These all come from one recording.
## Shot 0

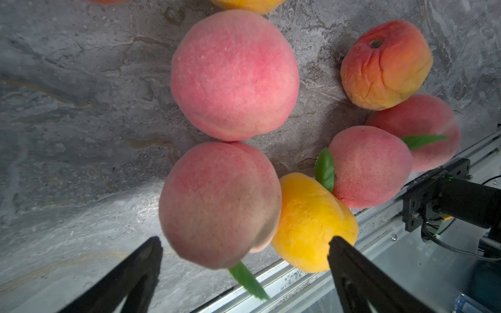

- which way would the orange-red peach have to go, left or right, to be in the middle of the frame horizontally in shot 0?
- left
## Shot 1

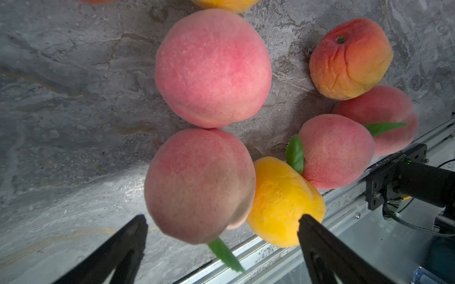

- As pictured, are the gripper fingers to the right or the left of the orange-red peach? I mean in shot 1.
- left
